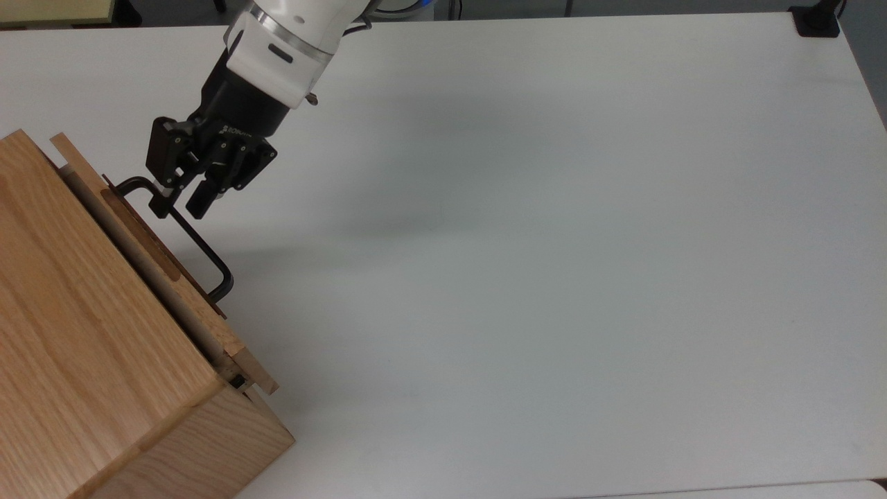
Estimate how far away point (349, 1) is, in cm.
52.1
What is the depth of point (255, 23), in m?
0.510
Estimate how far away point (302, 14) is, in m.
0.515
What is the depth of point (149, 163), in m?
0.568
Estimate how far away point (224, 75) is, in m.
0.544
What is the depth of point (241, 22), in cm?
51.8
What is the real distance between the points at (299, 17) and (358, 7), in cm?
5.3
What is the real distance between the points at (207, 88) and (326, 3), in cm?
13.6
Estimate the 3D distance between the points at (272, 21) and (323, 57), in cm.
5.3
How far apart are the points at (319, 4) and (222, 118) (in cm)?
13.8
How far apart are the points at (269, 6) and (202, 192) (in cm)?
21.8
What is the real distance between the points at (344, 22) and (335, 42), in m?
0.020
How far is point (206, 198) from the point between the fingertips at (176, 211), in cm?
3.2
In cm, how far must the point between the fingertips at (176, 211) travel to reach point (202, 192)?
3.3
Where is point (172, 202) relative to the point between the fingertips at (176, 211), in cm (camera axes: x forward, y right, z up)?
-3.2, 1.0, 0.7
